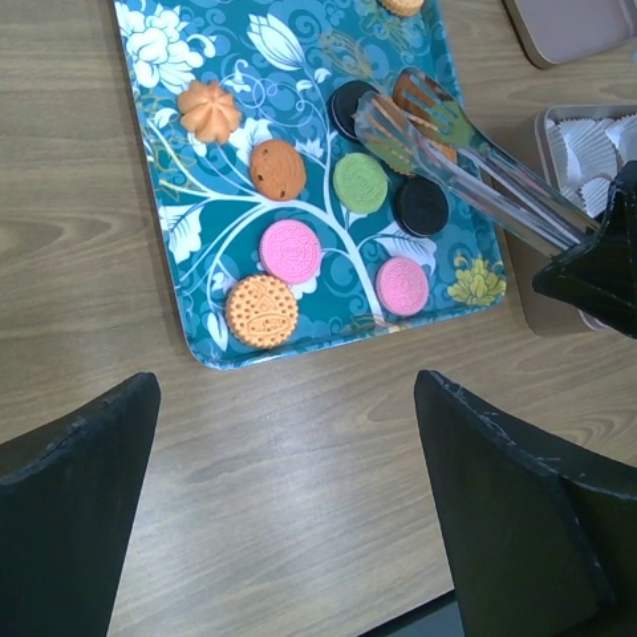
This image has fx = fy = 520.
**Question:** If the gripper stays where it is, which is closer to its fingertips, the tray at column 282, row 56 or the pink cookie at column 291, row 251?
**Answer:** The pink cookie.

**Question:** What's the sideways direction that gets the gripper clear of the green cookie at column 358, row 175?
**Answer:** Left.

**Question:** To bring the green cookie at column 358, row 175 over to the tray at column 282, row 56, does the robot need to move it down or up in the image?
**Answer:** Up.

